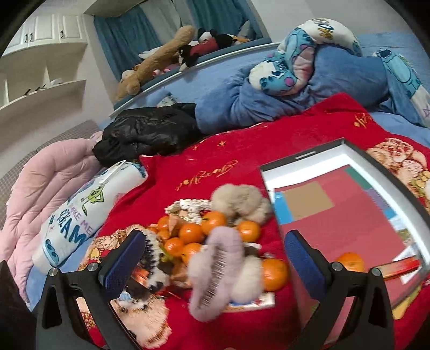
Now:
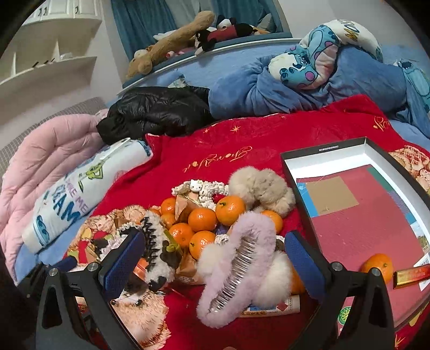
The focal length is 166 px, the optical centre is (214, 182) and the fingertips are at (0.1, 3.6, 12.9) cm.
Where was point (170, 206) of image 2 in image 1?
[165, 223]
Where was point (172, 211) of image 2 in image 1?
[167, 228]
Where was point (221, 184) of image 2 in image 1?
[206, 201]
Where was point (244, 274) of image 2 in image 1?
[222, 276]
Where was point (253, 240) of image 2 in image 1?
[224, 248]
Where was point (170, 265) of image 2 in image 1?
[166, 273]
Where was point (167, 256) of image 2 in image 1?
[163, 265]
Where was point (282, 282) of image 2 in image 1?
[253, 281]
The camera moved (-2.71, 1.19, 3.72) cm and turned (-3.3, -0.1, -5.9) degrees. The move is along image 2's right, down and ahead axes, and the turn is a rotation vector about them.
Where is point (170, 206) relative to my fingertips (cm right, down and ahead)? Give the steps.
In image 1: (165, 223)
Lens distortion: small
With the camera's turn undone = (165, 223) rotated by (3.3, 0.1, 5.9) degrees = (162, 208)
Disparity in x = 162 - 170 = -8 px, too small to triangulate
Depth by eye: about 28.2 cm
Right of the camera: about -7.7 cm
Down from the camera: about 4.2 cm
Offset = (right, down, depth) - fingertips = (-7.7, 4.2, 28.2) - (0.1, 3.6, 12.9) = (-7.8, 0.6, 15.3) cm
Would closing now pinch that exact spot? no
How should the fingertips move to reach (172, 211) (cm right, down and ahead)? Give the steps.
In image 1: (167, 228)
Lens distortion: small
With the camera's turn undone = (167, 228) rotated by (3.3, 0.1, 5.9) degrees = (164, 213)
Disparity in x = 164 - 172 = -8 px, too small to triangulate
Depth by eye: about 27.6 cm
Right of the camera = (x - centre x) * depth / focal length = (172 - 214) * 27.6 / 166 = -7.0 cm
Down from the camera = (y - centre y) * depth / focal length = (211 - 182) * 27.6 / 166 = 4.8 cm
Offset = (right, down, depth) - fingertips = (-7.0, 4.8, 27.6) - (0.1, 3.6, 12.9) = (-7.1, 1.2, 14.7) cm
Would closing now pinch that exact spot? no
